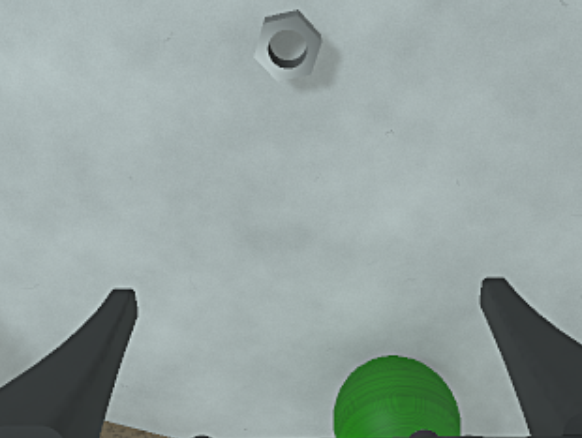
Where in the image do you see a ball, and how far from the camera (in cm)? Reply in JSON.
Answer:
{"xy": [395, 401], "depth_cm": 29.8}

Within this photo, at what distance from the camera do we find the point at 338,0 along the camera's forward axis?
9.76 inches

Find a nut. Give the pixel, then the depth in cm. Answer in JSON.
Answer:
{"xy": [280, 64], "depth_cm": 25.3}

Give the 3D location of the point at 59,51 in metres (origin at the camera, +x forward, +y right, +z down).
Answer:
(0.262, -0.104, -0.075)

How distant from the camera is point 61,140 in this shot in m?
0.28

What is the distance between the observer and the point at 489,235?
0.31m

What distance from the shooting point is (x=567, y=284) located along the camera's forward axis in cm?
32.0

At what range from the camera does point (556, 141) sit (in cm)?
27.9

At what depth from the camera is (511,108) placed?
0.889ft

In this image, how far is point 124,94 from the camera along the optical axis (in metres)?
0.27

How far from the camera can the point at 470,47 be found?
25.7 centimetres

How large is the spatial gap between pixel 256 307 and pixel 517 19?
19.6cm

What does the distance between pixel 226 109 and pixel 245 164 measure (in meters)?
0.03

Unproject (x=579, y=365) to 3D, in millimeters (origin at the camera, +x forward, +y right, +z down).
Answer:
(112, 53, 27)
